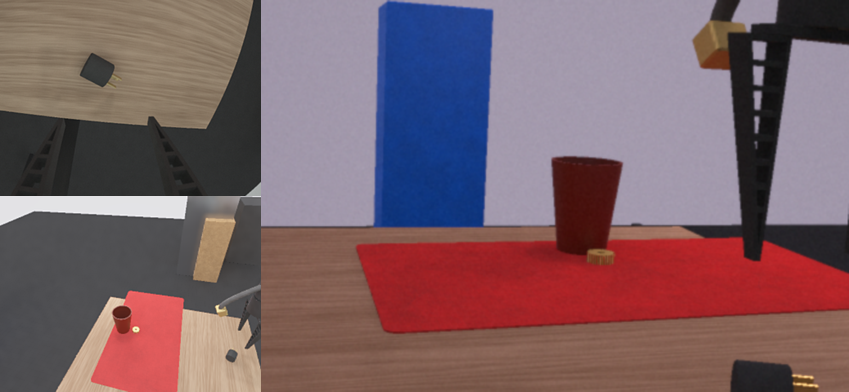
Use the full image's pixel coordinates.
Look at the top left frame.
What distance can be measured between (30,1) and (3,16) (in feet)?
0.142

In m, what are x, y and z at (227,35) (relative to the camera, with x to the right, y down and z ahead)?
(0.146, -0.091, 0.208)

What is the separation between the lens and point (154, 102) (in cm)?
25.2

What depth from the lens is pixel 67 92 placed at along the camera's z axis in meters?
0.224

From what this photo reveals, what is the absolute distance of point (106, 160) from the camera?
1.697 m

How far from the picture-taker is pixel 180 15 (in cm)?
18.9

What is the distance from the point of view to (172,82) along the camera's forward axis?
0.238 m

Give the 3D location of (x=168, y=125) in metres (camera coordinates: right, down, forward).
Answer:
(0.066, 0.046, 0.281)

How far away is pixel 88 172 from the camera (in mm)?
1792

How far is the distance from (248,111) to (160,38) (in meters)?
1.972

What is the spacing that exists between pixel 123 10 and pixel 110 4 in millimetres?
17

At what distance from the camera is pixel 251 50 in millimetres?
1217

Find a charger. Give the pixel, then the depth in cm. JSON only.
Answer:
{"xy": [99, 71], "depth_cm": 18.2}

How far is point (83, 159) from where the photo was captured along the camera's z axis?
1647 mm
